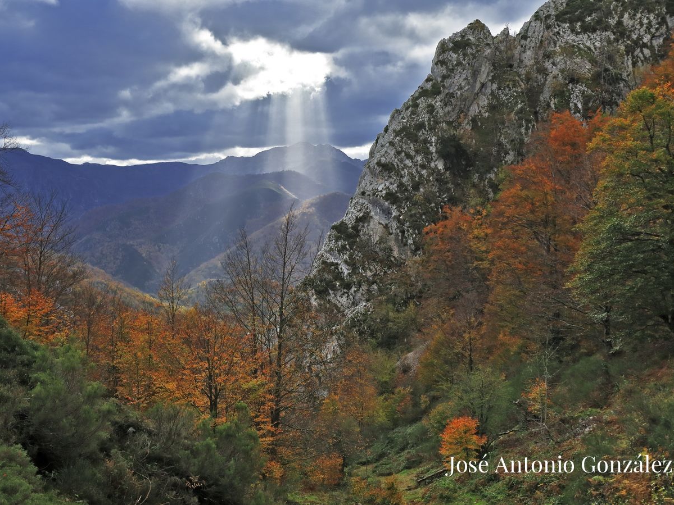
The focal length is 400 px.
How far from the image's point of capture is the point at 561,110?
52553 mm

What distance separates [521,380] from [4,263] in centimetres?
2950

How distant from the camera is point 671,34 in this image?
49.1 m

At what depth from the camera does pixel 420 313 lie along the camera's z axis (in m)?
45.5

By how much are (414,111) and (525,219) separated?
4238cm

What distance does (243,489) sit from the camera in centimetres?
851

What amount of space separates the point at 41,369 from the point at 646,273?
1657cm

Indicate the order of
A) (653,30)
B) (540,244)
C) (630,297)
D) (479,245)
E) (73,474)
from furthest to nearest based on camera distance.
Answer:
1. (653,30)
2. (479,245)
3. (540,244)
4. (630,297)
5. (73,474)

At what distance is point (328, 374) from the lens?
14.5 m

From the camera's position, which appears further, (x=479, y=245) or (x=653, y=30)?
(x=653, y=30)

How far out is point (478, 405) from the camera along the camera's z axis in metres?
18.0

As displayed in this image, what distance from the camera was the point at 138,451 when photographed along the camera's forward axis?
8003mm

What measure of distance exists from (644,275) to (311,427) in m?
12.1

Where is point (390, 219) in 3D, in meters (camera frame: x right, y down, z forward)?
(7.64, -4.61, 56.35)

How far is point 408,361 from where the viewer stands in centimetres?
3778

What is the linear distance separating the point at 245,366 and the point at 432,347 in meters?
19.9

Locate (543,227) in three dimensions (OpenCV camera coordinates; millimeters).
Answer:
(12994, -1586, 25104)

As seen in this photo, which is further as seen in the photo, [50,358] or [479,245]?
[479,245]

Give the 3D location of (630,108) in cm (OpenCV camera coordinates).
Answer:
(1020, -500, 1392)

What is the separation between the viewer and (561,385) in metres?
17.4

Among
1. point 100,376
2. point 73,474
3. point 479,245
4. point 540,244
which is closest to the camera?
point 73,474

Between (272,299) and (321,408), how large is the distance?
176 inches

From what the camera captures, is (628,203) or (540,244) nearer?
(628,203)
